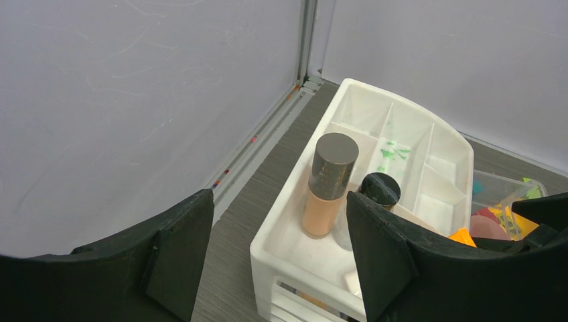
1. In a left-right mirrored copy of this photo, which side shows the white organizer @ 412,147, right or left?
Left.
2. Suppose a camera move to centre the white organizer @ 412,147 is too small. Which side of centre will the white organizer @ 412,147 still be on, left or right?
Right.
